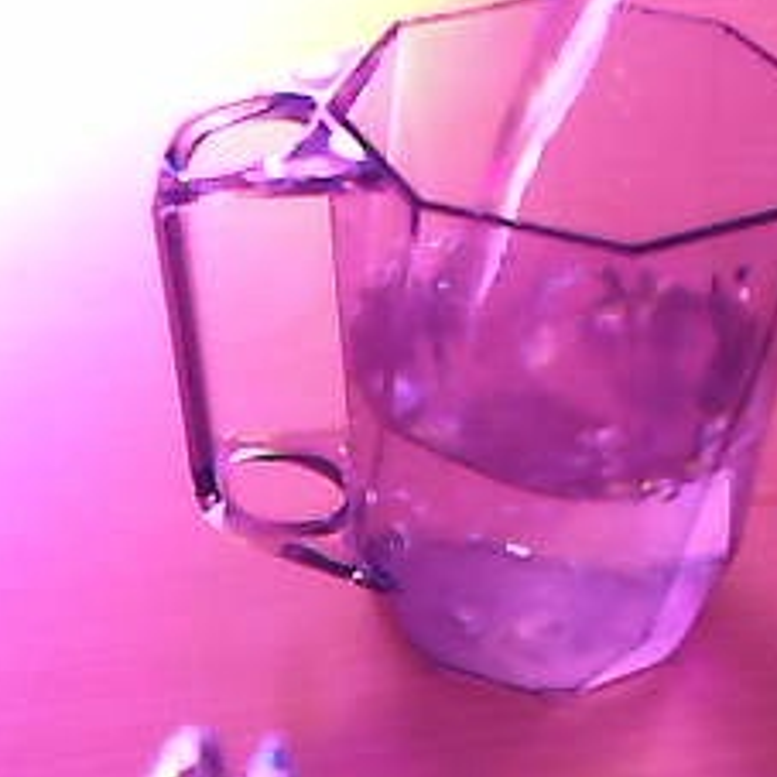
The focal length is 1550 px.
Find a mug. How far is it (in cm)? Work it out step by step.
Position in the image: (487, 409)
Endpoints: (159, 242), (775, 392)
Span in the image = sqrt((775 - 159)^2 + (392 - 242)^2) = 634 px
Actual span ≈ 10.0 cm
Depth = focal length * actual span / span in the image = 1550 * 10.0 / 634 = 24.4 cm
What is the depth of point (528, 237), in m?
0.217
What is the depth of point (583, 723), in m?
0.271
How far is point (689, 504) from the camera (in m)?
0.252
